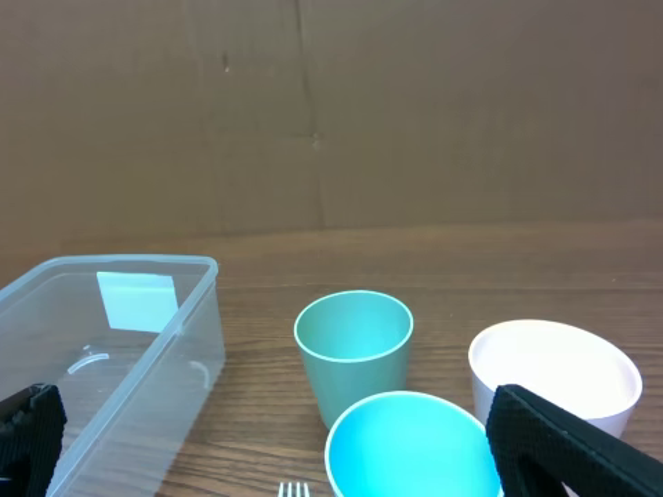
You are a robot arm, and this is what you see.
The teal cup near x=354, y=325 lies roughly 24.4 cm from the fingertips.
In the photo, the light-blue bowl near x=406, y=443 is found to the right of the gripper.
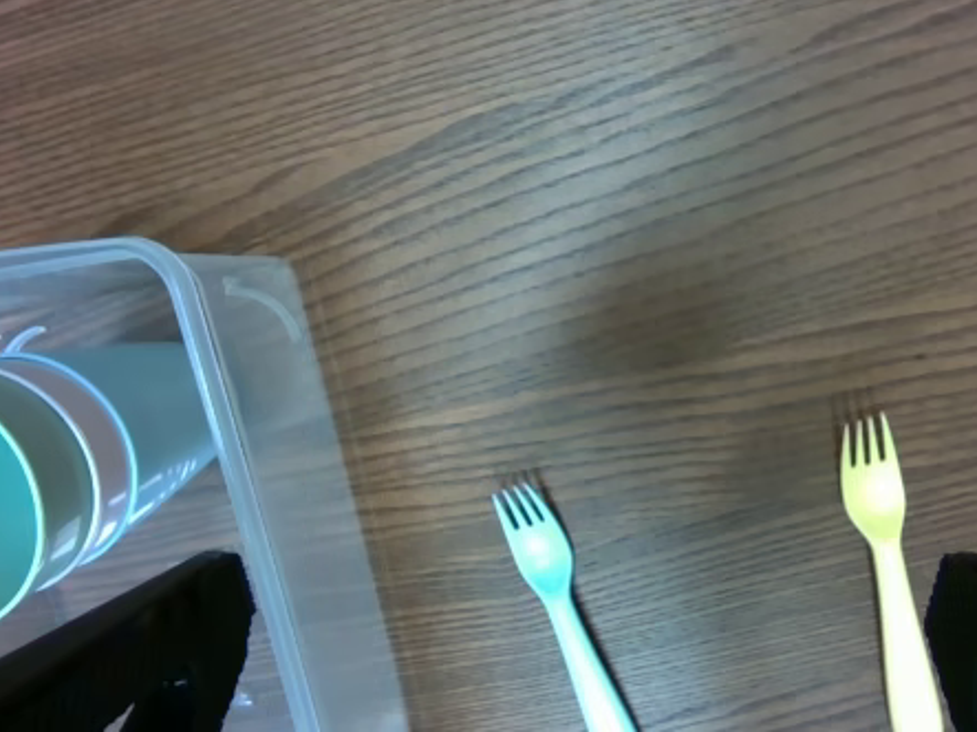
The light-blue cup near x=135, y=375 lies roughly 22.8 cm from the fingertips.
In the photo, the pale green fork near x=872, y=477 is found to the right of the gripper.
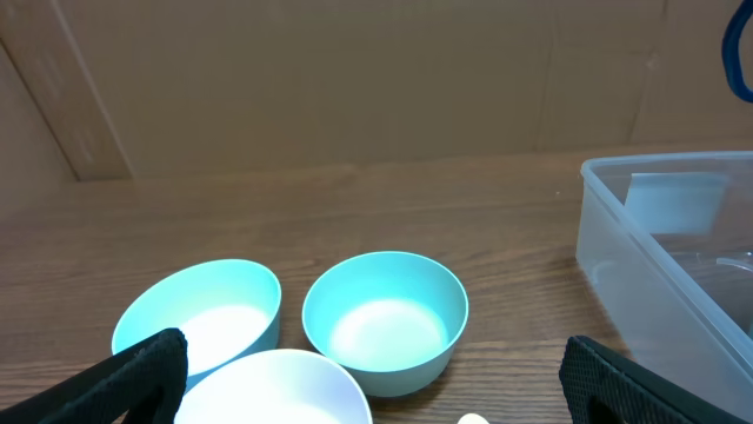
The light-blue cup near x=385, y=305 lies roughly 24.1 cm from the fingertips.
